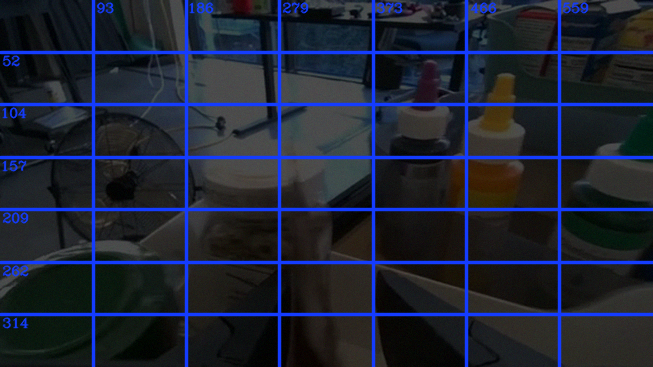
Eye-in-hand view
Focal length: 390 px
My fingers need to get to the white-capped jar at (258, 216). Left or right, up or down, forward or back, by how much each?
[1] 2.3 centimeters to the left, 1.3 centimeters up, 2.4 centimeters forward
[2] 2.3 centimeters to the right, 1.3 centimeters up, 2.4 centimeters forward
[1]
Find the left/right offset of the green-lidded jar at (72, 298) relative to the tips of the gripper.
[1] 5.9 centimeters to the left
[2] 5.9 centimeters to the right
[1]
